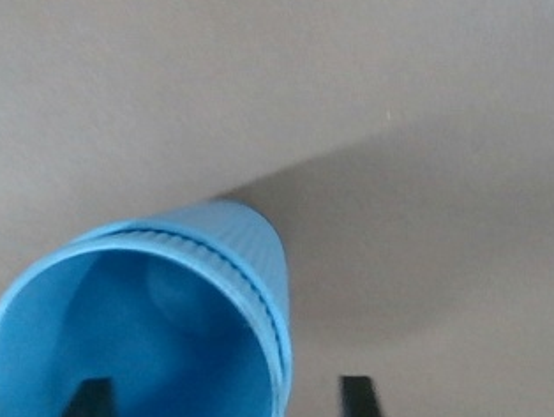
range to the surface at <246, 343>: 11.0 inches.
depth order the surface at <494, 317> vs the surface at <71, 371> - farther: The surface at <494, 317>.
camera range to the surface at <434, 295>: 11.8 inches.
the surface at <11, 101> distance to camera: 12.0 inches.
